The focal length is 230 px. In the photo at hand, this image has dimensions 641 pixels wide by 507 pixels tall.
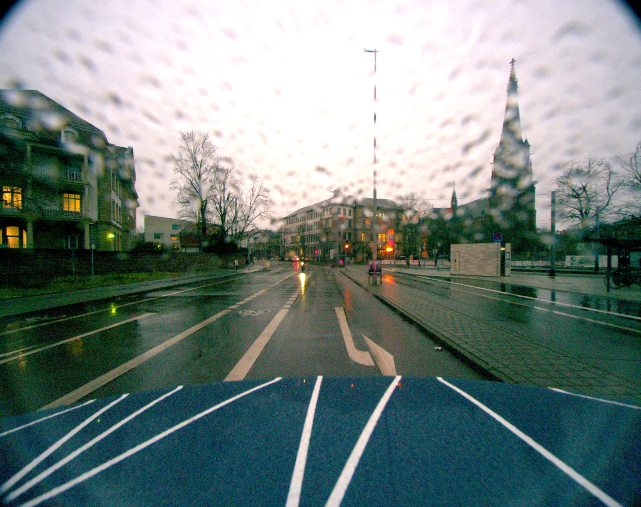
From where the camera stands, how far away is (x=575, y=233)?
4248 cm

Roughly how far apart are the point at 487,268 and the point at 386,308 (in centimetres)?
1650

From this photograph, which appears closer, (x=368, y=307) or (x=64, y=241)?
(x=368, y=307)

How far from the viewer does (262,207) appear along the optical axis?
36.5 metres

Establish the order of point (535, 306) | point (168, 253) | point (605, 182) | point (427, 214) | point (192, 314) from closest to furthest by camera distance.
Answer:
point (192, 314)
point (535, 306)
point (168, 253)
point (605, 182)
point (427, 214)

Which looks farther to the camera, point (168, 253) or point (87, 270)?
point (168, 253)

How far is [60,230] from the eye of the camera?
29.0 m

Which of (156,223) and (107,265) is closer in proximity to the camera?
(107,265)

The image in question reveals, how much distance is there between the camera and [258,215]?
3759 cm

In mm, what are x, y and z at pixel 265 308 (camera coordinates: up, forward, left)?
(-1902, 7948, 1879)

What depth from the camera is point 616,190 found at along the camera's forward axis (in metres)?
42.1

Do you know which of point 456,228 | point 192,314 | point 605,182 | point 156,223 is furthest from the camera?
point 156,223

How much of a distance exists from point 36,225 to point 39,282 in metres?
23.5

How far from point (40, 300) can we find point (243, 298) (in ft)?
26.0

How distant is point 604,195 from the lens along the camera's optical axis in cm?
4332

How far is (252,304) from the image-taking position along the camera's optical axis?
339 inches

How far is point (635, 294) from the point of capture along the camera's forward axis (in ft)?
35.2

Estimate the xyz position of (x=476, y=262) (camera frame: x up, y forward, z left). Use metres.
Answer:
(-0.79, 19.56, -13.19)

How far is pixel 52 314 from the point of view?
7.68 m

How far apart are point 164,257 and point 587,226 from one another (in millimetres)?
69986

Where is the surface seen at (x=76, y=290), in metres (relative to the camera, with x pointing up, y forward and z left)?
(-1.83, 11.51, 12.08)

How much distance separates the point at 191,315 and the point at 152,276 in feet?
48.0

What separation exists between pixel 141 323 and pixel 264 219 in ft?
107
